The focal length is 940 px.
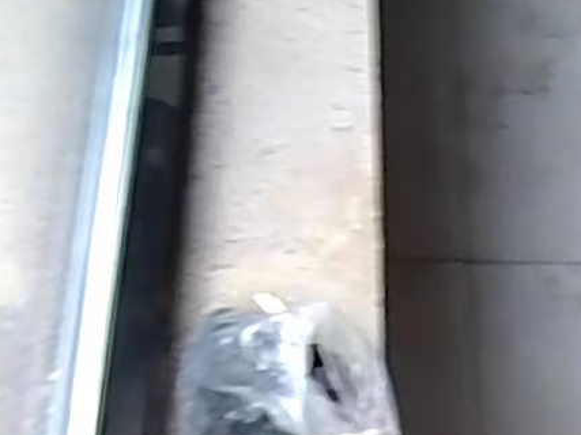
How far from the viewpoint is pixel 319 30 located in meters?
1.04

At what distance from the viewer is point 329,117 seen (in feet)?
3.23

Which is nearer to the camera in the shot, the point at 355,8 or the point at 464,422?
the point at 355,8

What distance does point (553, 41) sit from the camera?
1.82 meters

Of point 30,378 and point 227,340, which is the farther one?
point 30,378

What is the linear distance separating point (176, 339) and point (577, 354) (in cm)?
104.0

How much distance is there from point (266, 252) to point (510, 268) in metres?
0.78

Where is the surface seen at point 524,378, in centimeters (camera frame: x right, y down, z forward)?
(42.4, 29.2, 170.0)

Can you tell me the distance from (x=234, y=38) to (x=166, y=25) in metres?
0.08

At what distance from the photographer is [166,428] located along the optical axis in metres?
0.84

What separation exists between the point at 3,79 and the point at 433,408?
101.6cm

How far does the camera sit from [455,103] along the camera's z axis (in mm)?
1753

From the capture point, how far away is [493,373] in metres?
1.69

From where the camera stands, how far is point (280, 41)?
1031 mm

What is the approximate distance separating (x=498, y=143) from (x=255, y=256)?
922mm

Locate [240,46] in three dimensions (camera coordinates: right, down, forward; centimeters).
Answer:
(-5.5, -18.5, 102.0)

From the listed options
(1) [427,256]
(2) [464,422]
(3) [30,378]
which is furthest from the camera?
(2) [464,422]

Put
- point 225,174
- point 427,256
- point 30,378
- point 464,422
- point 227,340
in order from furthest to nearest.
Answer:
1. point 464,422
2. point 427,256
3. point 225,174
4. point 30,378
5. point 227,340

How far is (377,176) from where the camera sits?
0.95 metres

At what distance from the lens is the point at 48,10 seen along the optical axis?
1060 mm

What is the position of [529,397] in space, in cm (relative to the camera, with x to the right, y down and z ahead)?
(43.7, 32.9, 171.4)

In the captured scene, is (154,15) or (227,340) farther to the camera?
(154,15)

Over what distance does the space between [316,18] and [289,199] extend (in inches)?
9.30
